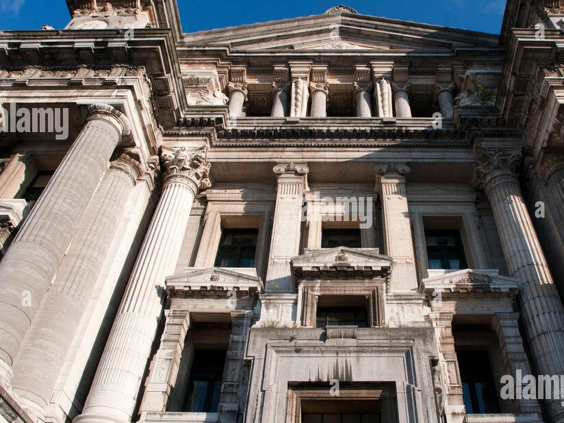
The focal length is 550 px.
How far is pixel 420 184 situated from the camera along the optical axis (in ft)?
90.0

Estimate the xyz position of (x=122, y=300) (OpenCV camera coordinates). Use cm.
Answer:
(-601, 338, 2142)

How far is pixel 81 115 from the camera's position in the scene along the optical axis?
24.7 m

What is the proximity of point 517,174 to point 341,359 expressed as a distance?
14439 millimetres

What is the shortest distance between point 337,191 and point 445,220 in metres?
5.50

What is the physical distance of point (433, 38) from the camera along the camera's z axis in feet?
112

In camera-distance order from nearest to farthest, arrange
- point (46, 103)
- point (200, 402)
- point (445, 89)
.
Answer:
point (200, 402) → point (46, 103) → point (445, 89)

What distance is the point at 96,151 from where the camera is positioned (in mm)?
22290

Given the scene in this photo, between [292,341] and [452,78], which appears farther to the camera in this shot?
[452,78]

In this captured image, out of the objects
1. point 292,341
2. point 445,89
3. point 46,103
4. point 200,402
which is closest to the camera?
point 292,341

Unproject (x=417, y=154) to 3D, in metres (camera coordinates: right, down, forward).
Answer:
(6.65, -2.80, 26.79)

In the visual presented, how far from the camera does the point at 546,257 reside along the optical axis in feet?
73.3

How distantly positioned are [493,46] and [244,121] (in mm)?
15920

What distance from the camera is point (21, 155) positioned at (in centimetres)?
2592

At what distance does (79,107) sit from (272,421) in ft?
52.2

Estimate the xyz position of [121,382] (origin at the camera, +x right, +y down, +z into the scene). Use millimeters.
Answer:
(-5178, 5582, 18210)

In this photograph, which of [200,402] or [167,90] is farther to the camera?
[167,90]

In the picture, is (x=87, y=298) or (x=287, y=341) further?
(x=87, y=298)

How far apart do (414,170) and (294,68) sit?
10.2 m

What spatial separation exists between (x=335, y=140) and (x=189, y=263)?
9.37m

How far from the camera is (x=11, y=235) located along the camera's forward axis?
71.5 feet

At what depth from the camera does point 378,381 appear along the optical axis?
15.5 m

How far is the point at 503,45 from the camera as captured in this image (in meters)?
31.3
